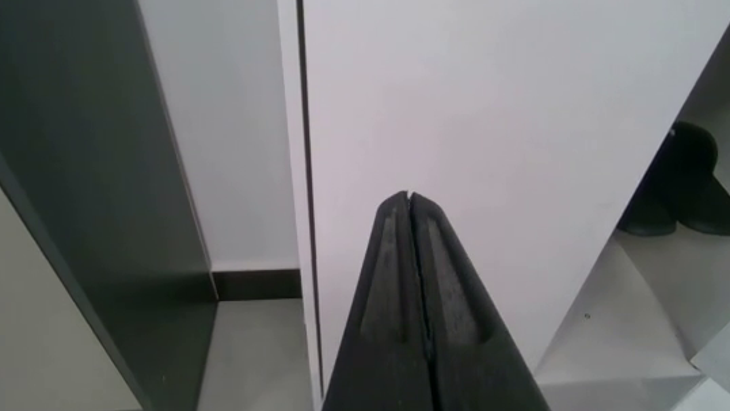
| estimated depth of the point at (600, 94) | 27 cm |
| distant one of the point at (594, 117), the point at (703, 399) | the point at (703, 399) |
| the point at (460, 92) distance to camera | 26 cm |
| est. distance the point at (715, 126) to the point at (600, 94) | 36 cm |
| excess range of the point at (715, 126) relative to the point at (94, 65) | 15 cm |
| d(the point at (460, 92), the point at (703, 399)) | 68 cm |
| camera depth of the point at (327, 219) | 31 cm |
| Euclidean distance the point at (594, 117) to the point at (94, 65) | 38 cm |
